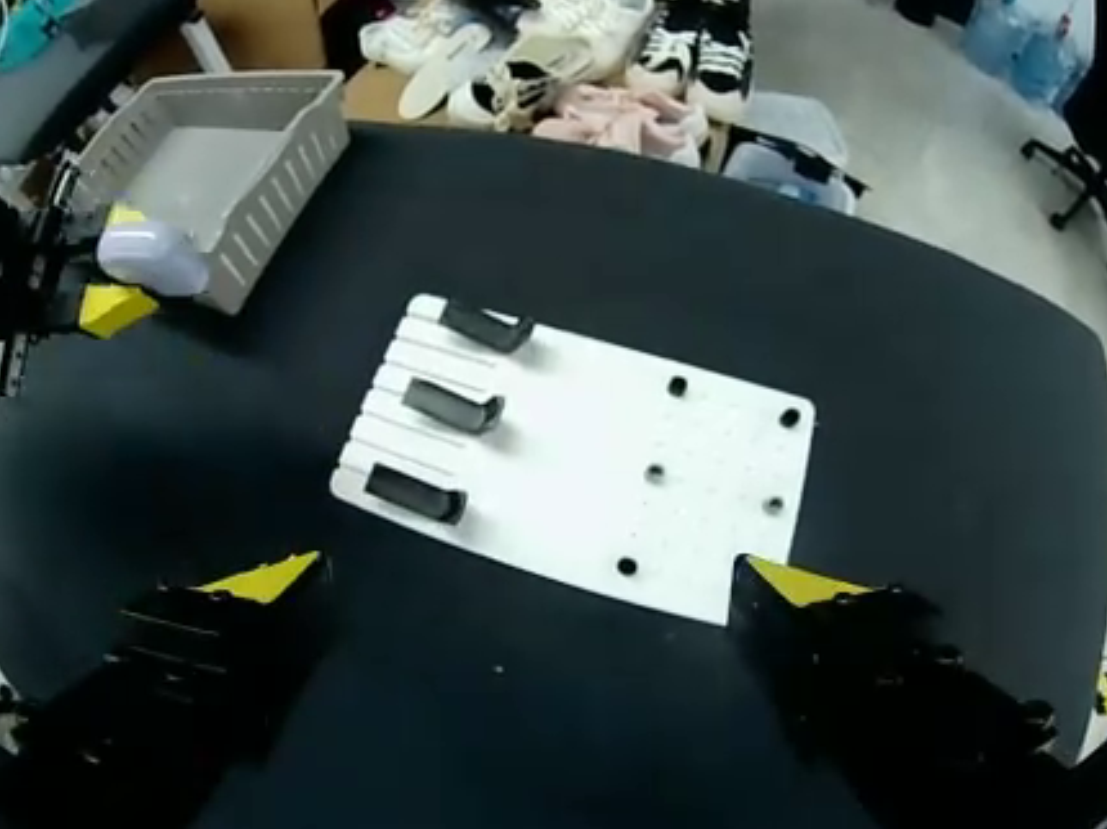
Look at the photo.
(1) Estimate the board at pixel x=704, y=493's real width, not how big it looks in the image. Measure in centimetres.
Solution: Close to 16 centimetres.
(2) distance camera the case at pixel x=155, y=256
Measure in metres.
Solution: Close to 0.18 metres.
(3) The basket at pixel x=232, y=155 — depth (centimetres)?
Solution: Maybe 51 centimetres.
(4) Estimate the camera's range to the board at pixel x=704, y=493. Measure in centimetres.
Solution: Maybe 32 centimetres.
